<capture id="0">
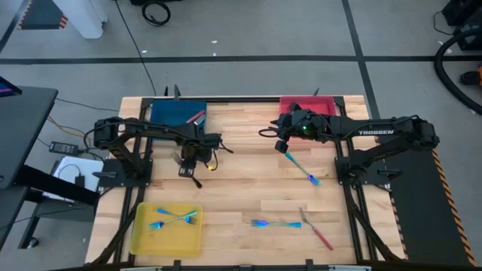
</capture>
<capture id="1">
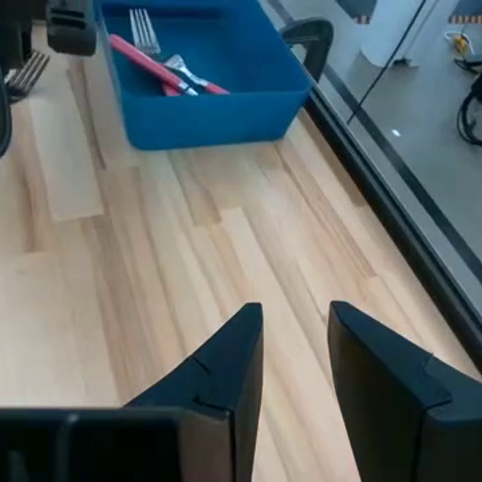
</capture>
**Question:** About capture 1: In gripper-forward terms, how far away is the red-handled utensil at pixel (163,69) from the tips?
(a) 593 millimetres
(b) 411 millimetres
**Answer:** (b) 411 millimetres

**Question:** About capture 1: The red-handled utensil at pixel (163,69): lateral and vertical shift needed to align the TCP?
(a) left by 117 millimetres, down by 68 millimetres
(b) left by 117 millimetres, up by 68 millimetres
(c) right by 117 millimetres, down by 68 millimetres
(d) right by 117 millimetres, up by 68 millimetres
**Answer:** (b) left by 117 millimetres, up by 68 millimetres

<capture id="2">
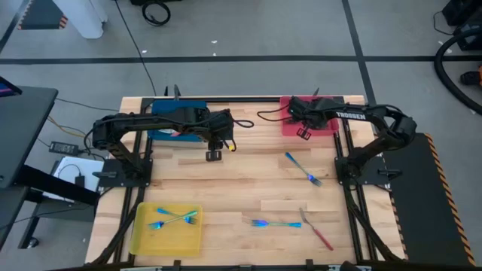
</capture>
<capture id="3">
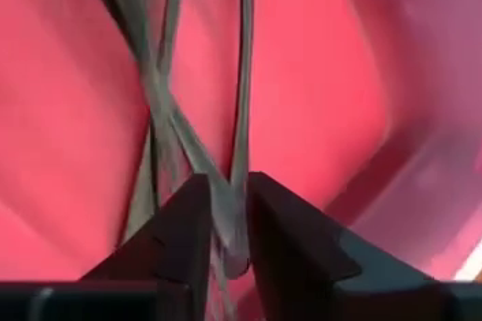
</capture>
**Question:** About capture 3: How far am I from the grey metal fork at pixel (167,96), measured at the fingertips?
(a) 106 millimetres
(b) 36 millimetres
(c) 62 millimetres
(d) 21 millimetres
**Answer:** (c) 62 millimetres

